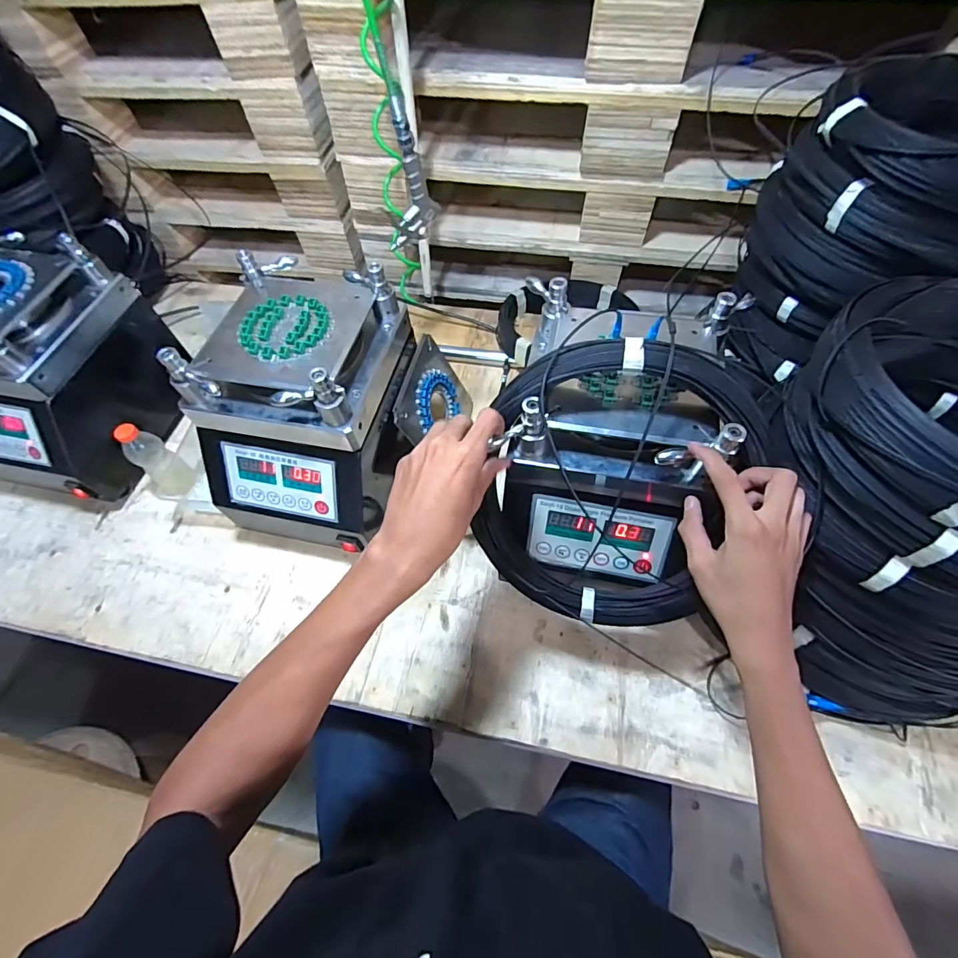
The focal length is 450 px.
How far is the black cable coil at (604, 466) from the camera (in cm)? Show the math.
Edges: (492, 401), (774, 401)
True size ≈ 28.4 cm
Size in the image = 774 − 492 = 282 px
Distance from the camera = focal length × true size / size in the image = 450 × 28.4 / 282 = 45.3 cm
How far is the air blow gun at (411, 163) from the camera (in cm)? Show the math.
Edges: (390, 77), (396, 249)
True size ≈ 24.0 cm
Size in the image = √((396 − 390)² + (249 − 77)²) = 172 px
Distance from the camera = focal length × true size / size in the image = 450 × 24.0 / 172 = 62.8 cm
